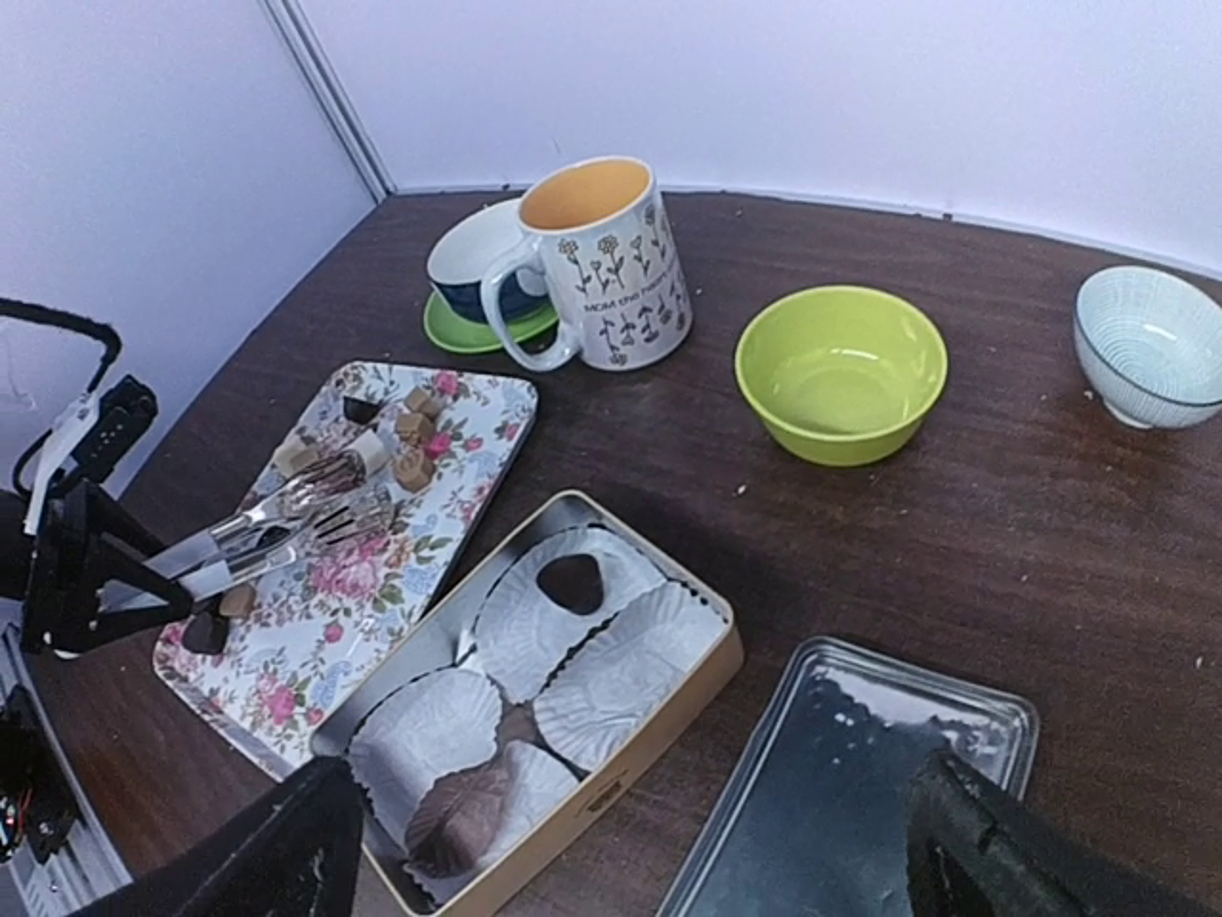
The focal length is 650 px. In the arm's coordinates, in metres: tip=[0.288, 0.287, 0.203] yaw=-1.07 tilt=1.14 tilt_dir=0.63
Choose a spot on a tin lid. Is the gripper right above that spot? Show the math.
Tin lid: pixel (804, 835)
Where the gripper would land: (754, 865)
Offset right in the image ≈ 0.022 m
Offset up in the image ≈ 0.011 m
Image right, in the arm's axes = (cos(yaw), sin(yaw)) = (cos(-1.07), sin(-1.07)) = (0.480, -0.877)
Image up, in the arm's axes = (-sin(yaw), cos(yaw)) = (0.877, 0.480)
Move = offset right × image right + offset up × image up = 0.022 × (0.480, -0.877) + 0.011 × (0.877, 0.480) = (0.020, -0.014) m
Goal = tip + move = (0.288, 0.287) + (0.020, -0.014) = (0.308, 0.273) m
Distance to move = √(0.020² + (-0.014)²) = 0.024 m
Lined up (within 0.02 m)? 0.024 ≥ 0.02, so no
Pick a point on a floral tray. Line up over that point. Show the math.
Floral tray: pixel (333, 616)
Where the gripper would land: (754, 865)
Offset right in the image ≈ -0.241 m
Offset up in the image ≈ 0.145 m
Image right, in the arm's axes = (cos(yaw), sin(yaw)) = (cos(-1.07), sin(-1.07)) = (0.480, -0.877)
Image up, in the arm's axes = (-sin(yaw), cos(yaw)) = (0.877, 0.480)
Move = offset right × image right + offset up × image up = -0.241 × (0.480, -0.877) + 0.145 × (0.877, 0.480) = (0.011, 0.281) m
Goal = tip + move = (0.288, 0.287) + (0.011, 0.281) = (0.299, 0.568) m
Distance to move = √(0.011² + 0.281²) = 0.281 m
Lined up already (within 0.02 m)? 0.281 ≥ 0.02, so no
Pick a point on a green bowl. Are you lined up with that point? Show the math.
Green bowl: pixel (837, 363)
Where the gripper would land: (754, 865)
Offset right in the image ≈ 0.083 m
Offset up in the image ≈ 0.260 m
Image right, in the arm's axes = (cos(yaw), sin(yaw)) = (cos(-1.07), sin(-1.07)) = (0.480, -0.877)
Image up, in the arm's axes = (-sin(yaw), cos(yaw)) = (0.877, 0.480)
Move = offset right × image right + offset up × image up = 0.083 × (0.480, -0.877) + 0.260 × (0.877, 0.480) = (0.268, 0.052) m
Goal = tip + move = (0.288, 0.287) + (0.268, 0.052) = (0.556, 0.339) m
Distance to move = √(0.268² + 0.052²) = 0.273 m
Lined up (within 0.02 m)? 0.273 ≥ 0.02, so no
